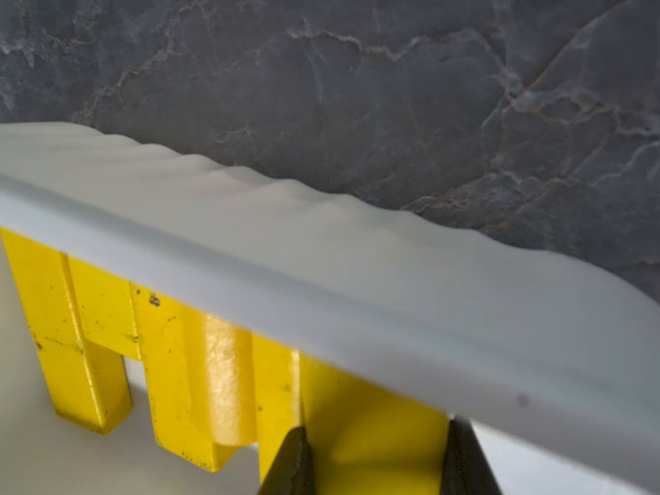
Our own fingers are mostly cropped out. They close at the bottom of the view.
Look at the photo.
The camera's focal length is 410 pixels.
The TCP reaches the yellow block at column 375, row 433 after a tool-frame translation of 0.1 centimeters to the right, 1.4 centimeters up and 0.5 centimeters back.
